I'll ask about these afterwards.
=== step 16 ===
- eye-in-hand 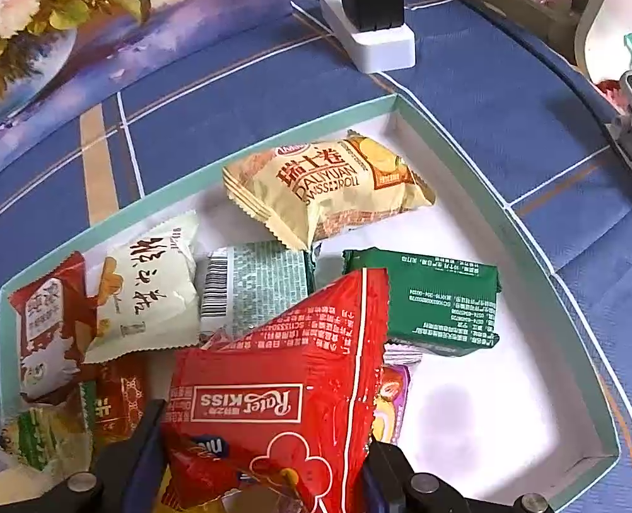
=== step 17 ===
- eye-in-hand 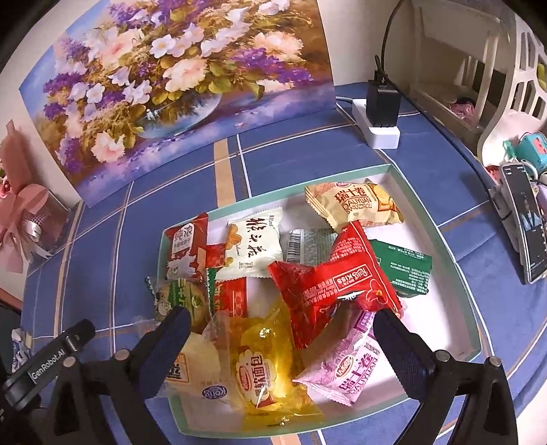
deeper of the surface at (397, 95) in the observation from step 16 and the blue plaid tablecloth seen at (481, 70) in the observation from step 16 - The blue plaid tablecloth seen at (481, 70) in the observation from step 16
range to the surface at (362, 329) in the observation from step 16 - 3.9 inches
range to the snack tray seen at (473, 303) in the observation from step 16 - 6.3 inches
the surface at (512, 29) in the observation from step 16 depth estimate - 12.1 inches
